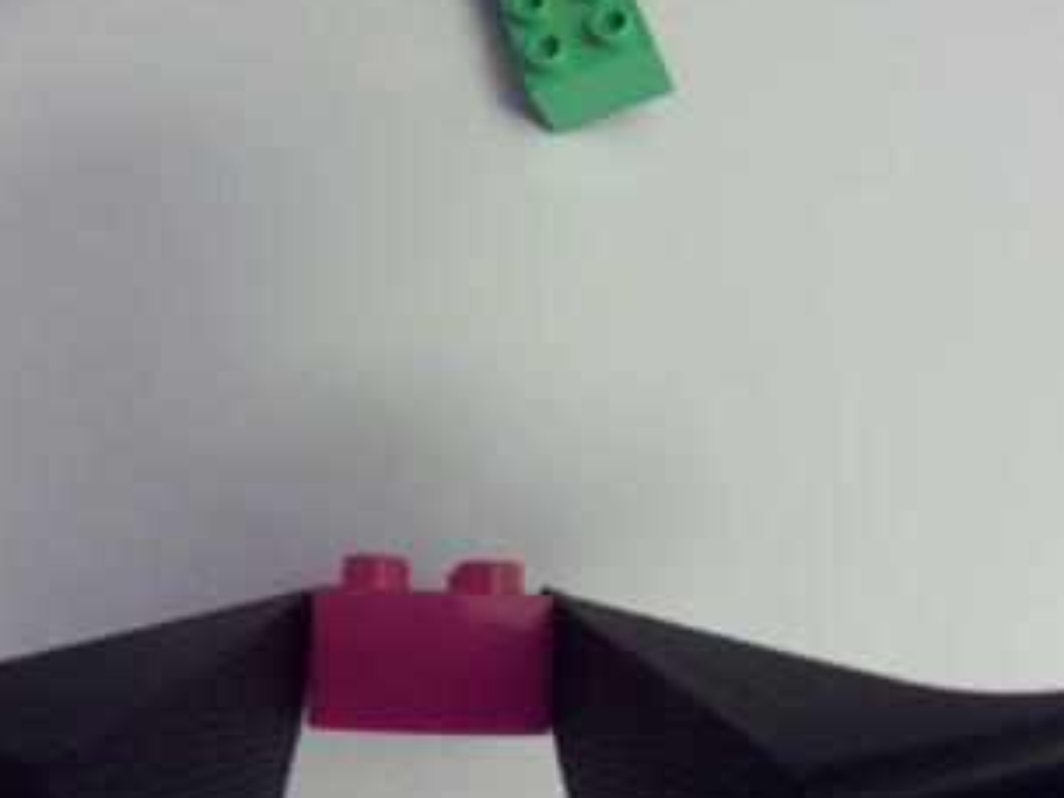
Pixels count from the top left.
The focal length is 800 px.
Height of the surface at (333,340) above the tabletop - 0cm
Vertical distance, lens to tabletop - 15cm
